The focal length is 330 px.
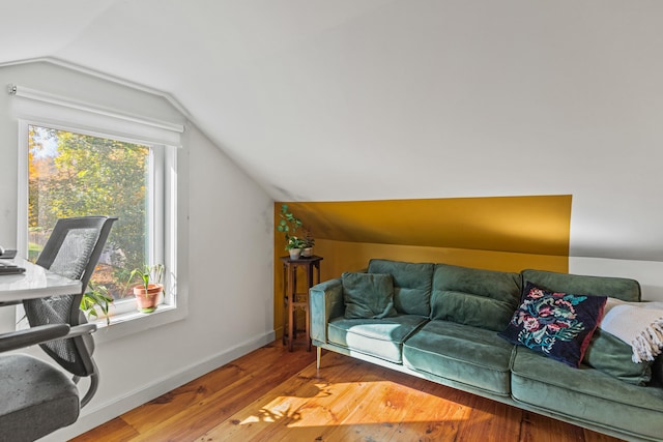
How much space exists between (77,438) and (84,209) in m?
1.32

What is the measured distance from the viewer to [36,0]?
0.98 metres

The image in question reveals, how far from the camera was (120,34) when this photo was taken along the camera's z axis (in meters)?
1.49

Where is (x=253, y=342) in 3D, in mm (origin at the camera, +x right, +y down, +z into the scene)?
(-722, 1119, 3088)

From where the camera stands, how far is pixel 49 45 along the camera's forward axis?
1492 millimetres

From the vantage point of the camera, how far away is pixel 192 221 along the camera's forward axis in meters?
2.54

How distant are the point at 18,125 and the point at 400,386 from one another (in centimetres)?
280

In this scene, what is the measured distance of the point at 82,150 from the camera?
2.05 meters

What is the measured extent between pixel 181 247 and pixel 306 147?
1.18 meters

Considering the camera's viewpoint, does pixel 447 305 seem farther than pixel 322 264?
No

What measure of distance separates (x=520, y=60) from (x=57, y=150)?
7.95 ft

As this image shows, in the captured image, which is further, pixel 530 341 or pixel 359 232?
pixel 359 232

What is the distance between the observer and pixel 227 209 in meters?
2.80

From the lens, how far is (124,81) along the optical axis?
204cm

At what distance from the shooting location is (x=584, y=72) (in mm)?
1276

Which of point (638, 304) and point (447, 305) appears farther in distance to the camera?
point (447, 305)

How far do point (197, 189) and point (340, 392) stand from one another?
1828 mm

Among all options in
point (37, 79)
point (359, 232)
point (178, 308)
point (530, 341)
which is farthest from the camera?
point (359, 232)

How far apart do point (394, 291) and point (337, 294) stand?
503 millimetres

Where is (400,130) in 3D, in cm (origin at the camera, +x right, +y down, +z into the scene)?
(38, -50, 186)

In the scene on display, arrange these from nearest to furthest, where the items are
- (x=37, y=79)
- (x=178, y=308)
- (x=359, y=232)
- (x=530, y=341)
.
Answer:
(x=37, y=79) → (x=530, y=341) → (x=178, y=308) → (x=359, y=232)

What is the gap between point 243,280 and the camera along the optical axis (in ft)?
9.87

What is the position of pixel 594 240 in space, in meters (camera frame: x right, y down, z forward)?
(1.75, 0.13, 2.23)
